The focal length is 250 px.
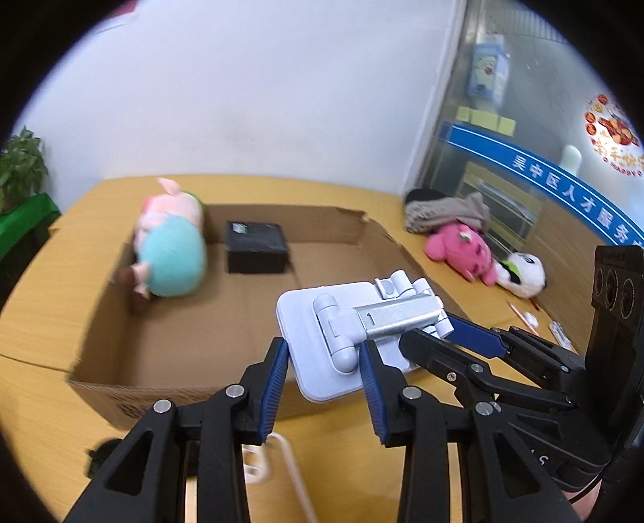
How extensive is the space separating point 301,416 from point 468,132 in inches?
45.14

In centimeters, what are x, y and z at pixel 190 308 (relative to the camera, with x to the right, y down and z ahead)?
(-17.6, 4.0, 29.3)

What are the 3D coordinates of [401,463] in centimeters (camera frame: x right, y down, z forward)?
(8.3, 19.7, 19.9)

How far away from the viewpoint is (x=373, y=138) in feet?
2.850

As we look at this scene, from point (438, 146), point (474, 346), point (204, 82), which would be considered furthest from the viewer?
point (438, 146)

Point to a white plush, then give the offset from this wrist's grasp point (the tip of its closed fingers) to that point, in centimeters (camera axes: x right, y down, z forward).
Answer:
[523, 274], offset (56.6, -4.6, 40.2)

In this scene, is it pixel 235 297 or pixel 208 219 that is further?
pixel 208 219

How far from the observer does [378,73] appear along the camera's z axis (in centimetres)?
68.4

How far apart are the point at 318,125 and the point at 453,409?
933 millimetres

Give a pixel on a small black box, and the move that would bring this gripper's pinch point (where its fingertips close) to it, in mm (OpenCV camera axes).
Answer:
[255, 248], offset (-103, -81, 233)

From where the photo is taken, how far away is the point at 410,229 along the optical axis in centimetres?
71.5

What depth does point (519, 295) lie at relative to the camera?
0.560 m

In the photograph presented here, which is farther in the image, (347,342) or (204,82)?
(204,82)

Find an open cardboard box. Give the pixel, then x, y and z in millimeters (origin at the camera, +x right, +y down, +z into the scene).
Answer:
(354, 231), at (67, -100, 523)

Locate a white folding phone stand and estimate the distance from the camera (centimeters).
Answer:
(322,317), 12.4 centimeters

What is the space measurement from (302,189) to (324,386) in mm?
778

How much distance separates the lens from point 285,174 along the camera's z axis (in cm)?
87.0

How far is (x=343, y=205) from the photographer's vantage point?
75.2 cm

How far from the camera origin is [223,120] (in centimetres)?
66.3

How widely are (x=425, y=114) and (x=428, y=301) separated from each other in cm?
107.6

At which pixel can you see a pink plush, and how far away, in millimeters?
(459, 250), 547 millimeters

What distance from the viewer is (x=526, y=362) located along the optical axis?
117mm
